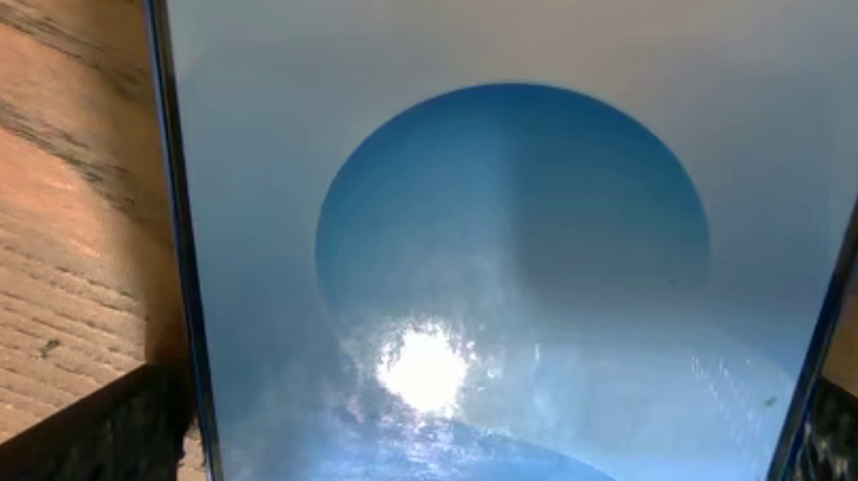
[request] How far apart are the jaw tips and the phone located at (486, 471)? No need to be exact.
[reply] 1 cm away.
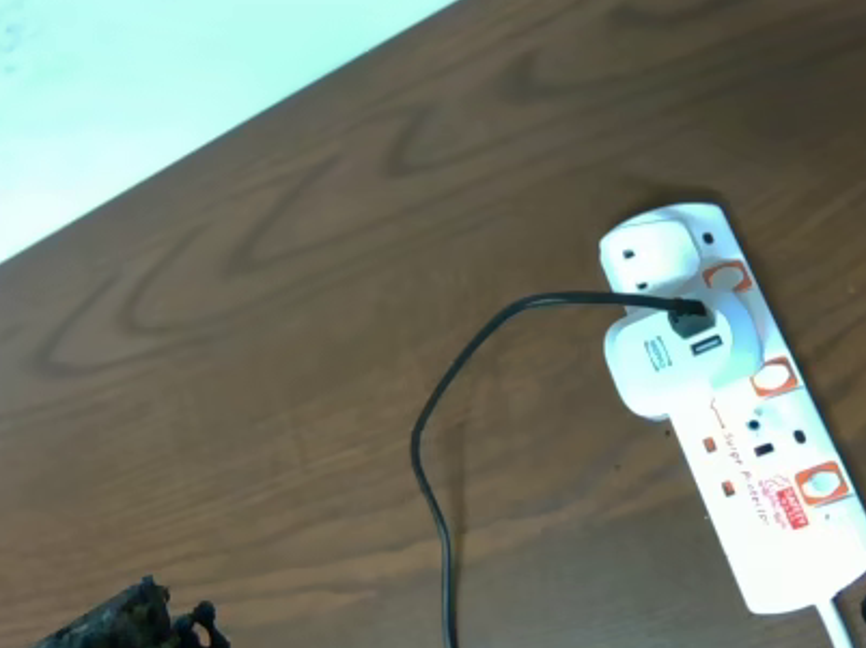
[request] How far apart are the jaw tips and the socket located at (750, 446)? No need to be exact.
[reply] 27 cm away.
